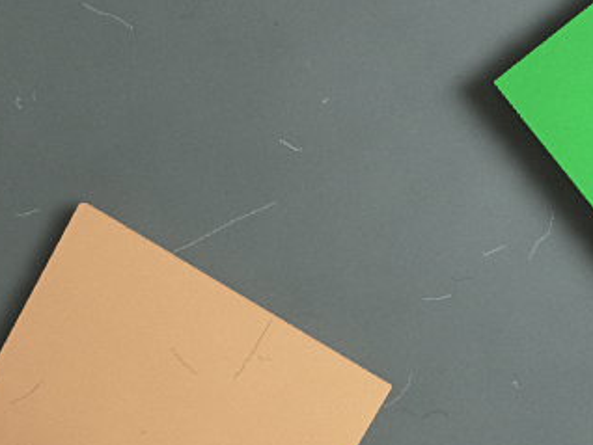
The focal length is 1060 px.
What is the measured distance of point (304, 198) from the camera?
0.243 meters

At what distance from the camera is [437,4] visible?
0.765 ft

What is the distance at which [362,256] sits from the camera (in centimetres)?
24.2

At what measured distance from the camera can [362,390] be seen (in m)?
0.240

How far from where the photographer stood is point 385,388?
23.9 centimetres

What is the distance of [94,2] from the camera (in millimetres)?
247

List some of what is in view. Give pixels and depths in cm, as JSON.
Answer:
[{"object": "tile", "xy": [163, 414], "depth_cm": 24.9}]

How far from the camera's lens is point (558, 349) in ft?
0.773

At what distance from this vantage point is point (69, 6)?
0.248 metres
